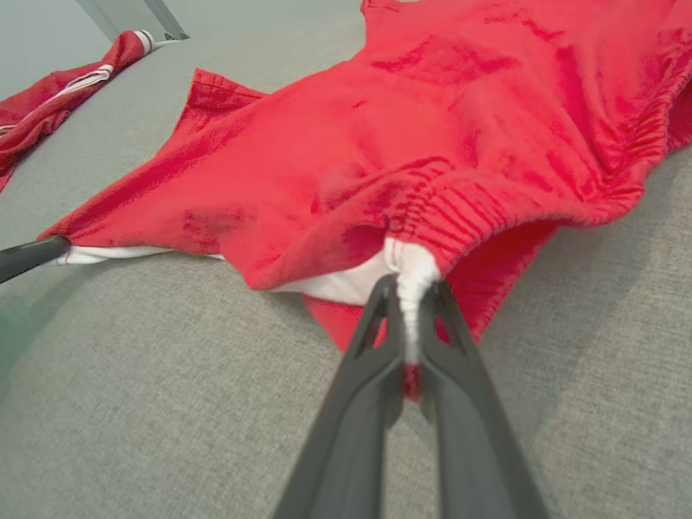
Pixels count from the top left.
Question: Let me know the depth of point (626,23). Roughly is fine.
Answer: approximately 19 centimetres

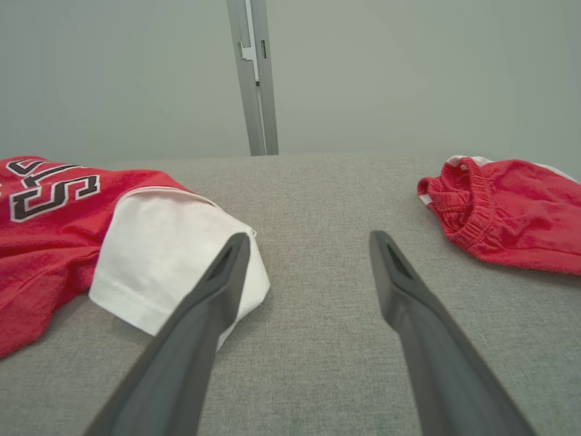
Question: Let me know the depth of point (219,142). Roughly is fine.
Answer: approximately 76 centimetres

